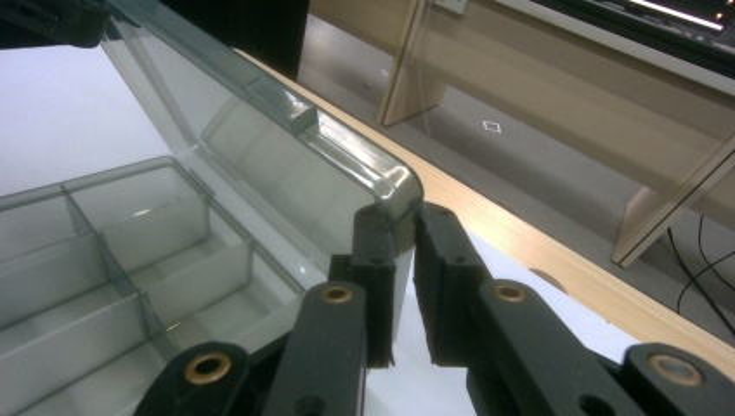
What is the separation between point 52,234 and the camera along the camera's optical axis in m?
0.205

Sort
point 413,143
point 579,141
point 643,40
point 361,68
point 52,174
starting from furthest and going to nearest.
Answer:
point 361,68 > point 413,143 > point 579,141 > point 643,40 > point 52,174

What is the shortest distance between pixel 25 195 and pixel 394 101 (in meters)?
1.695

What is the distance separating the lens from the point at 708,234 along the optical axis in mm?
1759

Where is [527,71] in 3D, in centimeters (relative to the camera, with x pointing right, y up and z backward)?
(60.5, 51.3, -141.3)

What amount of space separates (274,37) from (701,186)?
1.538m

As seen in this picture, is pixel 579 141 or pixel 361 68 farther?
pixel 361 68

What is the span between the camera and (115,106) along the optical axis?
0.357 meters

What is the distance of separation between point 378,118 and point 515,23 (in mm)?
736

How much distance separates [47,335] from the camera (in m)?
0.161

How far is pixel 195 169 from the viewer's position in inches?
9.87

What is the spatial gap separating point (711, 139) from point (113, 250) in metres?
1.576

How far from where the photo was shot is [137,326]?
0.194 m

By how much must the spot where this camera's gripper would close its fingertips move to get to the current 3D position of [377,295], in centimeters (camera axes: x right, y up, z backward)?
(-0.7, -1.1, 3.7)

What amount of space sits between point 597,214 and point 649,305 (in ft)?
5.283

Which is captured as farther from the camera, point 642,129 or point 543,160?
point 543,160

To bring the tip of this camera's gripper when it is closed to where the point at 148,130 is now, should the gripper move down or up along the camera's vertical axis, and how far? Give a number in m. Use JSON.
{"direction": "up", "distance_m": 0.077}

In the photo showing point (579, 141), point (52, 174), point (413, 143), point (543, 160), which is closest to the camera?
point (52, 174)

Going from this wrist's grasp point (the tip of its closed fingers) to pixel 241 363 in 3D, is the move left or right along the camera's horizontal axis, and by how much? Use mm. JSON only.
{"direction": "left", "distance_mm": 27}

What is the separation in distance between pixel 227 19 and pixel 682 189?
5.478 feet

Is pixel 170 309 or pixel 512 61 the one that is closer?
pixel 170 309

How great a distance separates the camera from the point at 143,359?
0.197 m

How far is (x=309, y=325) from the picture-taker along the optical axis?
2.38 inches

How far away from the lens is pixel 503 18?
1.379m

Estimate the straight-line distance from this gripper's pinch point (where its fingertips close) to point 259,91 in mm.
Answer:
61

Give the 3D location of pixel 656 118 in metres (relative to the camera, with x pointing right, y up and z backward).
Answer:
(0.957, 0.296, -1.238)

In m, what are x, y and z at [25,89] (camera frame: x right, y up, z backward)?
(-0.311, 0.108, -0.341)
